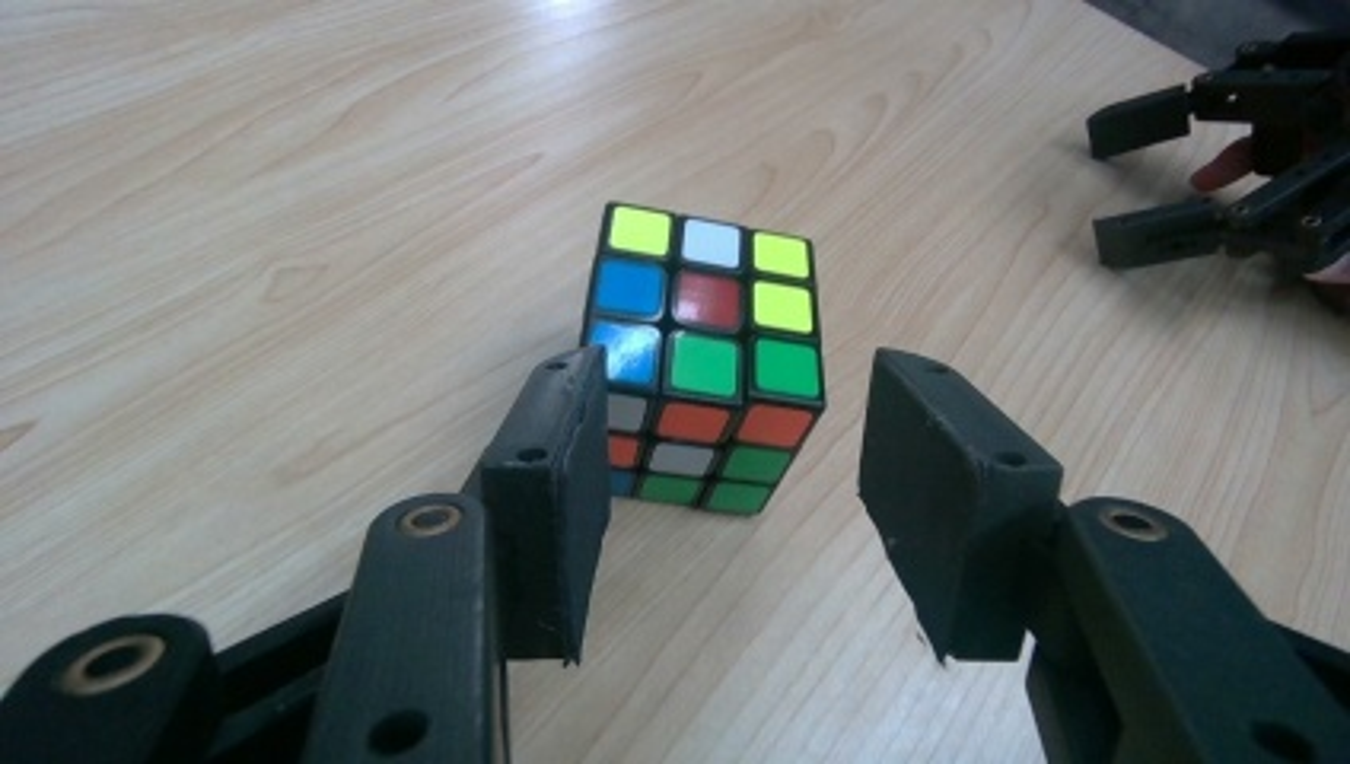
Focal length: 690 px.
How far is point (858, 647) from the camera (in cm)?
18.3
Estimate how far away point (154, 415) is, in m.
0.18
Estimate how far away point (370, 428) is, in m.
0.19
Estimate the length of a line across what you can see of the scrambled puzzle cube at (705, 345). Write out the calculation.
True span ≈ 7.6 cm
Opposite edges: (682, 505), (724, 225)
Span in the image = sqrt((724 - 682)^2 + (505 - 225)^2) = 283 px
